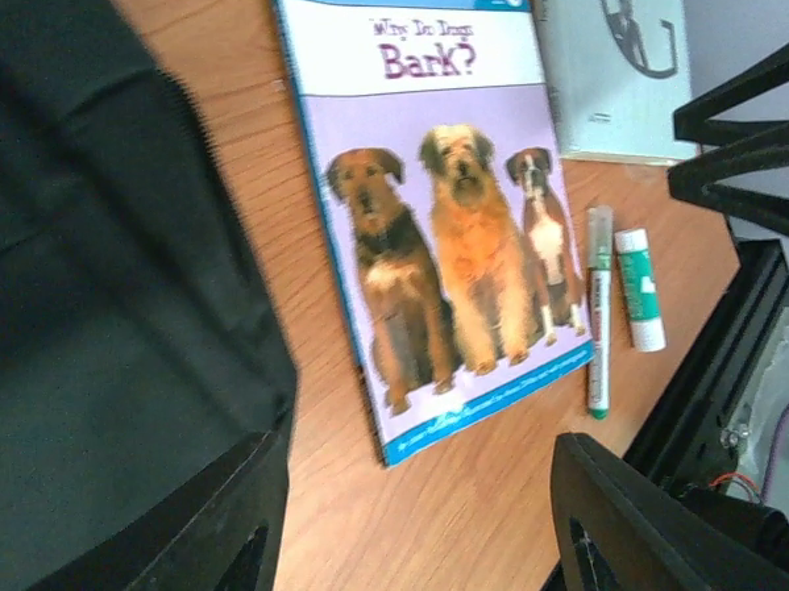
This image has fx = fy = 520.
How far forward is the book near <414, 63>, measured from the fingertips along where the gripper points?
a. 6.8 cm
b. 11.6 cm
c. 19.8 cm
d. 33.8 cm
c
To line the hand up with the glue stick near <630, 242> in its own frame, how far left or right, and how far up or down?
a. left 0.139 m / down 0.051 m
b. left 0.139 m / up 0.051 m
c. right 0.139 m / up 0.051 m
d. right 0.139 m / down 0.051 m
d
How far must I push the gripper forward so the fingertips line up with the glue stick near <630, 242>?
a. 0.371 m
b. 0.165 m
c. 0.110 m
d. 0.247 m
d
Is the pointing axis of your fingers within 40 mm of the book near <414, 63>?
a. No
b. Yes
a
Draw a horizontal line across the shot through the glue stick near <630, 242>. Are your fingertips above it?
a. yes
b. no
b
